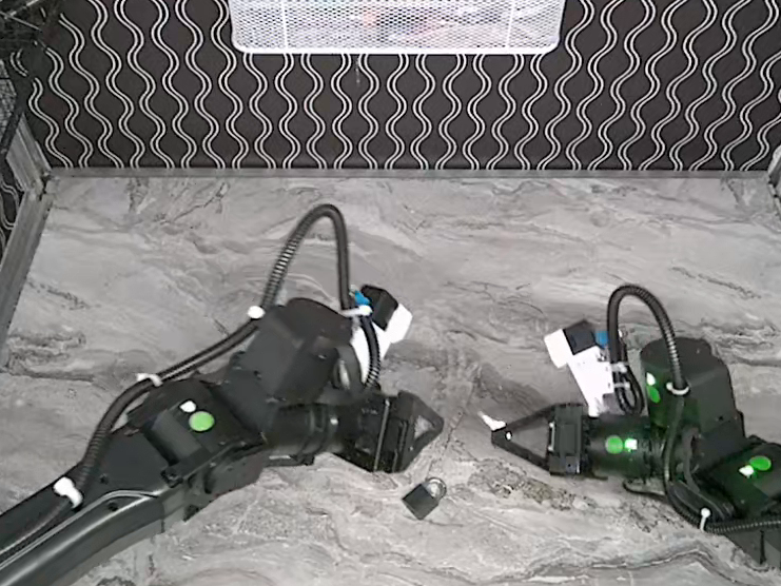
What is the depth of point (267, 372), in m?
0.561
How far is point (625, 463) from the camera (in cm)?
68.6
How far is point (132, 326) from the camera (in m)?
1.057
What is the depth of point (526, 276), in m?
1.104
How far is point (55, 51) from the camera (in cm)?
109.6
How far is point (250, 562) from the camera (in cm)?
85.5
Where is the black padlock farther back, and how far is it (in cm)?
(422, 500), 89.5 cm
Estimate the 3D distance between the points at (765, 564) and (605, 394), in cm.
19.6
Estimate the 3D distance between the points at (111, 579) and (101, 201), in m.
0.578
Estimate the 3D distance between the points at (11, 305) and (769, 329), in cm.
103.1
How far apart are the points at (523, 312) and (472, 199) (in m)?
0.213
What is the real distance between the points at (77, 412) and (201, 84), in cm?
48.8
